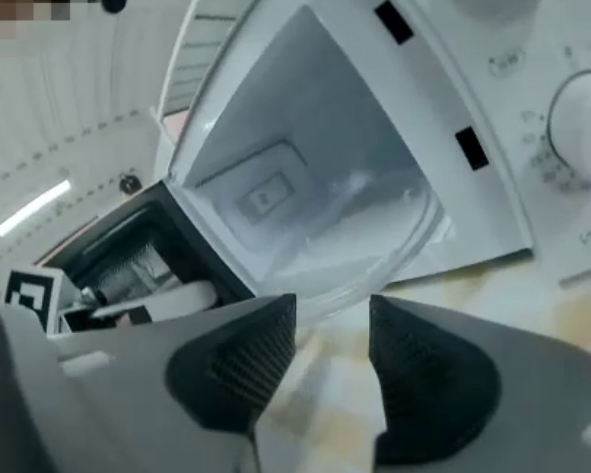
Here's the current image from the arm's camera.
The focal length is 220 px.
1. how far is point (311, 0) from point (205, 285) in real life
Approx. 22.1 centimeters
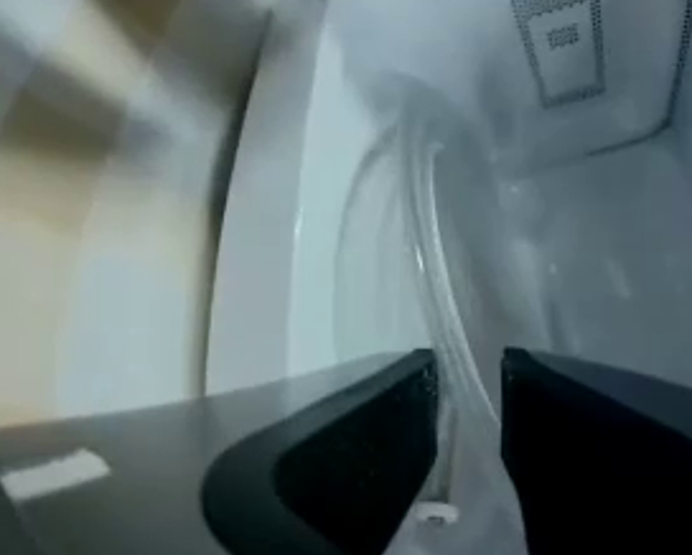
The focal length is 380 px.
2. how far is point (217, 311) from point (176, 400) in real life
Approx. 3.2 centimeters
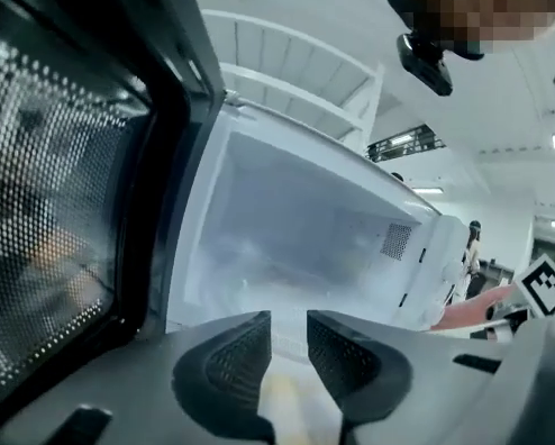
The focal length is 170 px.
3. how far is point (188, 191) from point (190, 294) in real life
Approx. 11.1 centimeters
